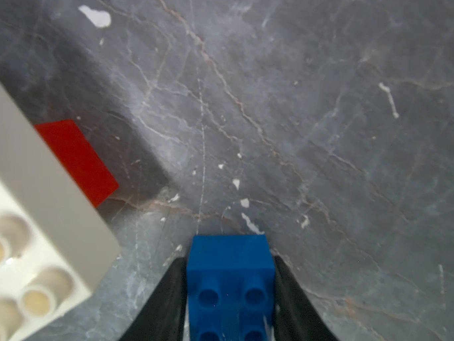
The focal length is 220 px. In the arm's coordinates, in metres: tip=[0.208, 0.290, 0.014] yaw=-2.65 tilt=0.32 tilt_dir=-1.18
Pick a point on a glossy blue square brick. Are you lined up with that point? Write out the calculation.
Glossy blue square brick: pixel (230, 264)
Where the gripper would land: (228, 268)
Error right in the image: about 0.000 m
Error up in the image: about 0.010 m
Image right, in the arm's axes = (cos(yaw), sin(yaw)) = (cos(-2.65), sin(-2.65)) = (-0.882, -0.472)
Image up, in the arm's axes = (-sin(yaw), cos(yaw)) = (0.472, -0.882)
Move = error right * image right + error up * image up = 0.000 * (-0.882, -0.472) + 0.010 * (0.472, -0.882) = (0.005, -0.009) m
New position = tip + move = (0.208, 0.290) + (0.005, -0.009) = (0.213, 0.281) m
Distance to move = sqrt(0.005^2 + (-0.009)^2) = 0.010 m
Lined up (within 0.02 m)? 0.010 < 0.02, so yes
